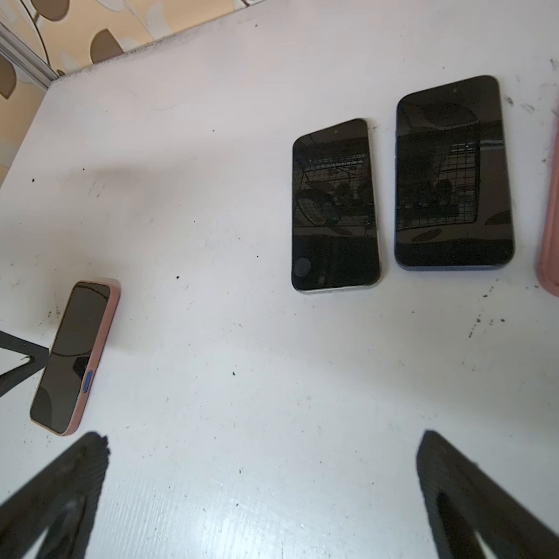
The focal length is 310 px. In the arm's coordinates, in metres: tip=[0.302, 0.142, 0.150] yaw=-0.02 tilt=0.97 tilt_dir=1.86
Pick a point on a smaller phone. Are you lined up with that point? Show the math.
Smaller phone: pixel (70, 371)
Spot straight below the gripper: (342, 436)
Offset right in the picture ≈ -0.279 m
Offset up in the picture ≈ 0.057 m
Picture right, in the arm's axes = (cos(yaw), sin(yaw)) = (cos(-0.02), sin(-0.02)) = (1.000, -0.020)
Picture up, in the arm's axes = (-sin(yaw), cos(yaw)) = (0.020, 1.000)
Move = offset right × picture right + offset up × picture up = -0.279 × (1.000, -0.020) + 0.057 × (0.020, 1.000) = (-0.278, 0.063) m
New position = tip + move = (0.302, 0.142) + (-0.278, 0.063) = (0.024, 0.205) m
Length of the move = √((-0.278)² + 0.063²) = 0.285 m
Lined up (within 0.02 m)? 0.285 ≥ 0.02, so no
